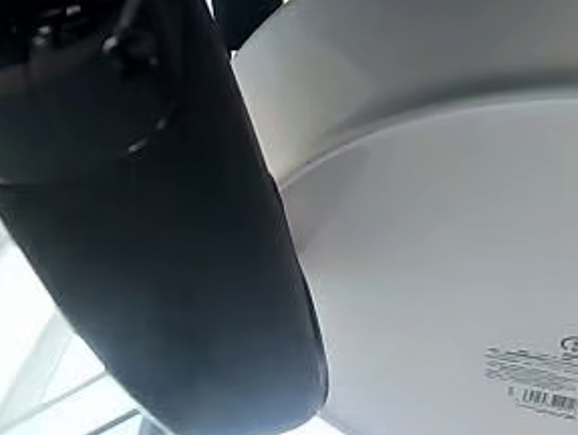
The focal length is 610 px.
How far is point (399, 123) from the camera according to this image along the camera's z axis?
103 mm

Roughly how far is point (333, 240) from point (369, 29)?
0.043 meters

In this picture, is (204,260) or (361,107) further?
(361,107)

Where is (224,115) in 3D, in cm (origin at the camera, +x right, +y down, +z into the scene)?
(-0.7, -1.1, 6.4)

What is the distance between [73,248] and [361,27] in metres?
0.068

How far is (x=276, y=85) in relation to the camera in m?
0.118

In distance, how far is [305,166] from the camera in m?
0.113

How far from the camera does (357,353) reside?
16.0 centimetres

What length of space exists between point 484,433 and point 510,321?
5.0 cm

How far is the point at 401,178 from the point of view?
0.112m

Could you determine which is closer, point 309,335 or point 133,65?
point 133,65

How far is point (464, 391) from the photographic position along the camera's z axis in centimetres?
16.2

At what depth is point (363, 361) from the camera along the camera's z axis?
0.162 meters

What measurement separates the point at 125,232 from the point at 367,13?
0.215 ft

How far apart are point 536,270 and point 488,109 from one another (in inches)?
1.64

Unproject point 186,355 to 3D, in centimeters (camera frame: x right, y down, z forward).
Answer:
(-1.3, 1.8, 8.0)

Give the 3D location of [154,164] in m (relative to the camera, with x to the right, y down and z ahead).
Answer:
(-0.014, -0.005, 0.060)

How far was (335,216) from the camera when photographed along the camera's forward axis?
12.0 cm

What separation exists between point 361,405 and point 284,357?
3.85 inches

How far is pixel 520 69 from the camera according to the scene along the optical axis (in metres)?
0.097

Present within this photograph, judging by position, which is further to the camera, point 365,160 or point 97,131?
point 365,160
